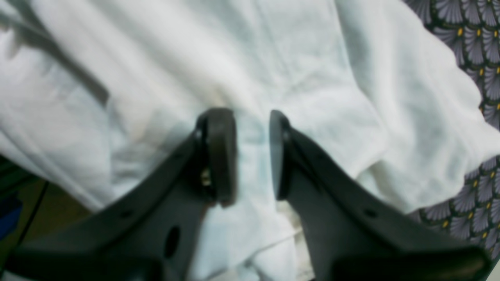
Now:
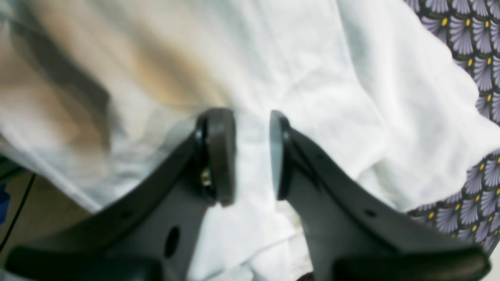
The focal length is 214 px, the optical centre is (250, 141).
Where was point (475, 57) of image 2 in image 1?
[485, 67]
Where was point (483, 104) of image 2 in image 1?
[493, 114]
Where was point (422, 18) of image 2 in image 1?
[433, 28]
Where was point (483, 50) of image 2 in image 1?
[492, 60]
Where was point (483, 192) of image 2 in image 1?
[493, 200]
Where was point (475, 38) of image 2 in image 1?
[485, 48]
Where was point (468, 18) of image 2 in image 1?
[478, 29]
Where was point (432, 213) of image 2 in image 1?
[444, 221]
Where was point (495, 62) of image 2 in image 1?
out of view
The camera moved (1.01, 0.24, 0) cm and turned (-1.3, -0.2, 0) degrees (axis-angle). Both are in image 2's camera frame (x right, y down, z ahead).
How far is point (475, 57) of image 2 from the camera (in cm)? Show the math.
Match in image 1: (485, 67)
Lens distortion: too large to triangulate
Depth ≈ 14.6 cm
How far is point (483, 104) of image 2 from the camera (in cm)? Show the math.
Match in image 1: (493, 114)
Lens distortion: too large to triangulate
Depth ≈ 15.8 cm
